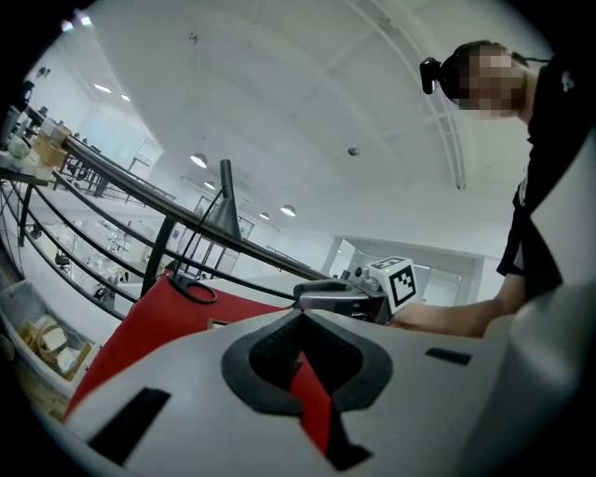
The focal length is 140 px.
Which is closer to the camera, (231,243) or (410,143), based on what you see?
(231,243)

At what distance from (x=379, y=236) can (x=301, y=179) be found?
2964 millimetres

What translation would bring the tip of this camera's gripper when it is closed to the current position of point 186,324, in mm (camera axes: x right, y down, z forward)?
(-319, 186, 182)

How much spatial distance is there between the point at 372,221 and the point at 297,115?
3.053 m

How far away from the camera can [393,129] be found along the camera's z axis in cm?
183.7

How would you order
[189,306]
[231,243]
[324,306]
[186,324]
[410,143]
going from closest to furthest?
[324,306] < [186,324] < [189,306] < [231,243] < [410,143]

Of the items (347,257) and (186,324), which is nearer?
(186,324)

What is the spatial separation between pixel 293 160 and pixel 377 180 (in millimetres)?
2386

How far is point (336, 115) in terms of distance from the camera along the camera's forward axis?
2.125 metres

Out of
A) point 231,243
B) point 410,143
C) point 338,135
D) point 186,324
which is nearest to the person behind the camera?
point 186,324

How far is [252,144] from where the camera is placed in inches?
147.16

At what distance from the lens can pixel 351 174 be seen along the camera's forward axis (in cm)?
343.2

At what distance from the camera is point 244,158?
4.317m

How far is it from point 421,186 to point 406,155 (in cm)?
94.7

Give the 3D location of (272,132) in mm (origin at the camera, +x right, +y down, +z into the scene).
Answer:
(-691, -2770, 3135)

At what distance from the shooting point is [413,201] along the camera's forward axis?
267.6 cm

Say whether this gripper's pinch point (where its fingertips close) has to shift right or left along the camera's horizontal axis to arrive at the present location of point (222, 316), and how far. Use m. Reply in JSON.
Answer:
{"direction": "left", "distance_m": 0.277}

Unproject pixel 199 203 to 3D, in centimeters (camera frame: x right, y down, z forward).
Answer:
(-442.8, -156.8, 543.7)

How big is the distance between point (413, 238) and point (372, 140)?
7.174 ft

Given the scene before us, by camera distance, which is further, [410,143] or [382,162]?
[382,162]

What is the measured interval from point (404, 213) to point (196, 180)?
7498 mm

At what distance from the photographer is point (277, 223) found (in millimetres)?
6518

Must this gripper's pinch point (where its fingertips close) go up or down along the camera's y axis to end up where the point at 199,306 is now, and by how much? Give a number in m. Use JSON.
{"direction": "down", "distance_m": 0.183}

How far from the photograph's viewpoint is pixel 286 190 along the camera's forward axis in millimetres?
5277

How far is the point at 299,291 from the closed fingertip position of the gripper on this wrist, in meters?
0.157

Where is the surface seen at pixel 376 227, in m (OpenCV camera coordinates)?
(1.931, -0.268, 3.225)

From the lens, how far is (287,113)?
2.468 meters
